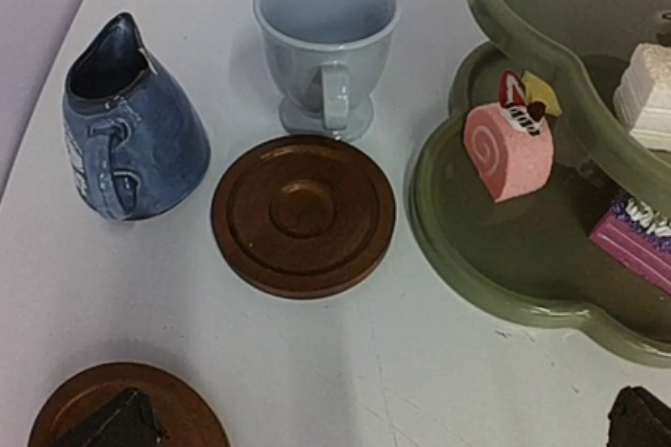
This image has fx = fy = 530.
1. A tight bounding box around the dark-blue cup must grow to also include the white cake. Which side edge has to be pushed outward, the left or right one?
Right.
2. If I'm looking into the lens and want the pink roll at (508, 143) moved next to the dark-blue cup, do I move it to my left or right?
Right.
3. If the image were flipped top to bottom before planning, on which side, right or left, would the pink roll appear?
Right.
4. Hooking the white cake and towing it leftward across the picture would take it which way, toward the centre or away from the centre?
Toward the centre.
